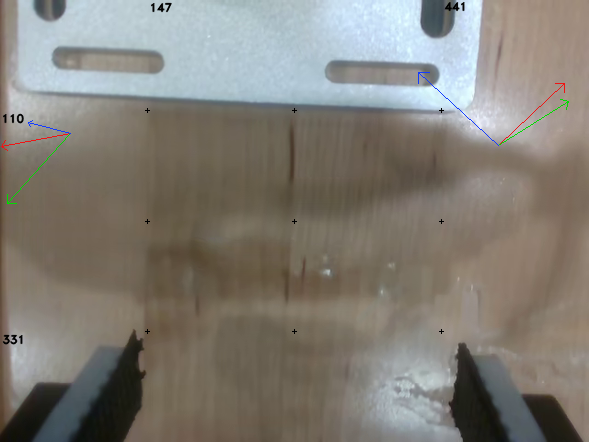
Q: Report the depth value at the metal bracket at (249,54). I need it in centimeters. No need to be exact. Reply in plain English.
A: Its depth is about 15 centimeters.
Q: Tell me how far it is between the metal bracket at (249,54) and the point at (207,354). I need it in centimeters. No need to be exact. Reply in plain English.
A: Looks like 9 centimeters.
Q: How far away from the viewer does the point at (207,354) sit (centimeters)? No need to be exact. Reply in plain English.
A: About 17 centimeters.
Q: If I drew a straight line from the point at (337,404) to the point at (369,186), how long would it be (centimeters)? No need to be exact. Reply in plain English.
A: roughly 7 centimeters
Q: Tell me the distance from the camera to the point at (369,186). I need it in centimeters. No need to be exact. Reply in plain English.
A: Looks like 16 centimeters.
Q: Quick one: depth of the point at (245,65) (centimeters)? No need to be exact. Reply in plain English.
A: The point at (245,65) sits about 15 centimeters away.
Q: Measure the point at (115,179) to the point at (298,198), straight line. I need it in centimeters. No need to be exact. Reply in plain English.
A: They're about 5 centimeters apart.
